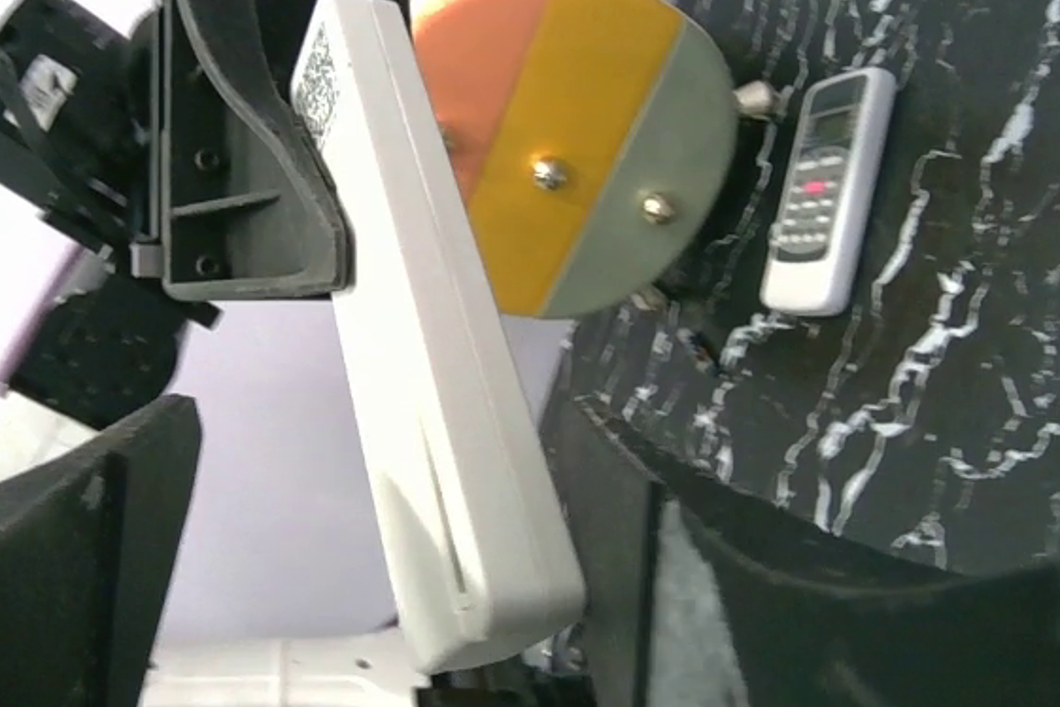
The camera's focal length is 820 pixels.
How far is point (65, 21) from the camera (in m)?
0.284
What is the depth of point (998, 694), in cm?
4.5
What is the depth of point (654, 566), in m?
0.096
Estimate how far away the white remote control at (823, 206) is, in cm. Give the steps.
Real span ≈ 13.4 cm
Edge pixels: (800, 314), (852, 72)
Span in the image = √((852 - 800)² + (314 - 72)²) = 248 px
Depth = focal length · real span / span in the image = 820 · 13.4 / 248 = 44.3 cm
